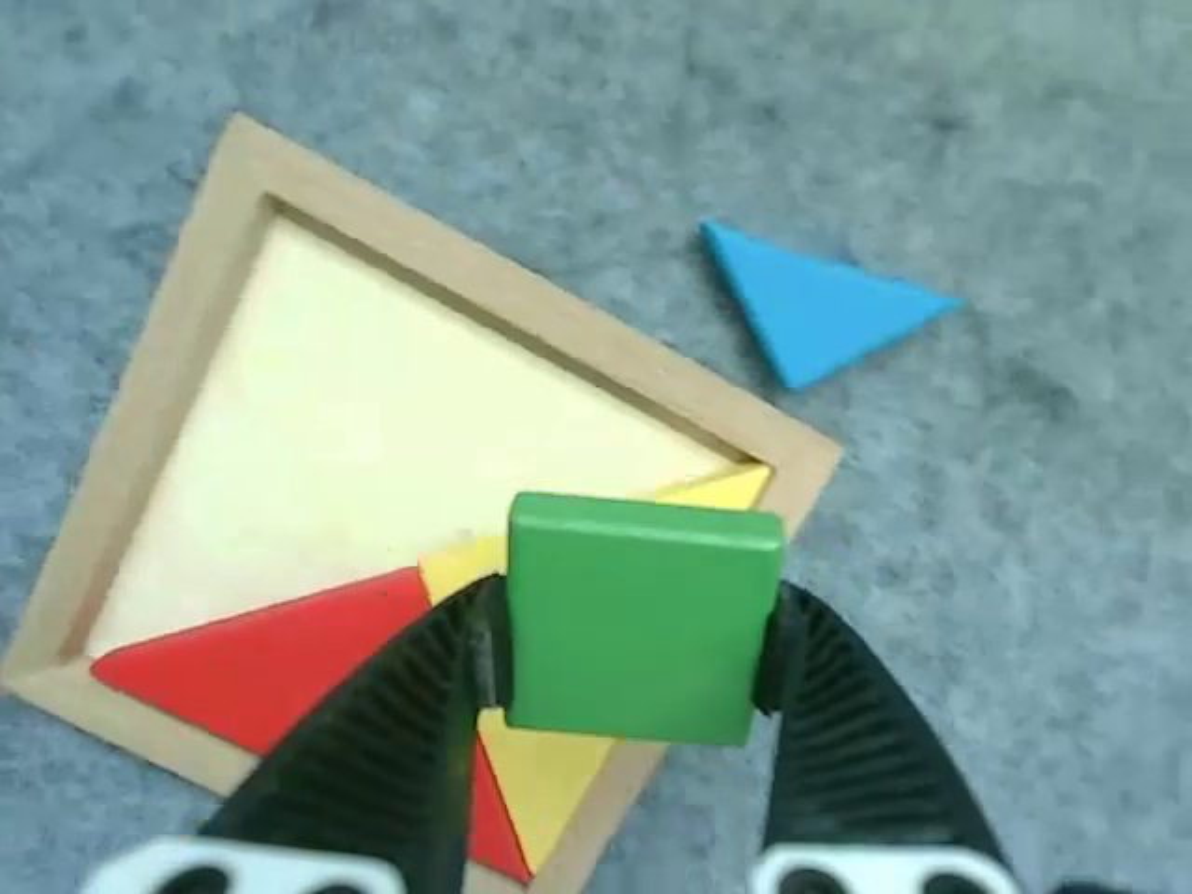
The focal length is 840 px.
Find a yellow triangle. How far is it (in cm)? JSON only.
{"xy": [544, 772], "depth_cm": 16.2}
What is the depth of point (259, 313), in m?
0.153
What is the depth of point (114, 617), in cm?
16.3
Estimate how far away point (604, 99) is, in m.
0.149
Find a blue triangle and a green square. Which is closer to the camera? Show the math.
Blue triangle: at (816, 315), depth ≈ 14.6 cm
Green square: at (639, 600), depth ≈ 11.4 cm
Comparison: 11.4 < 14.6
Answer: green square
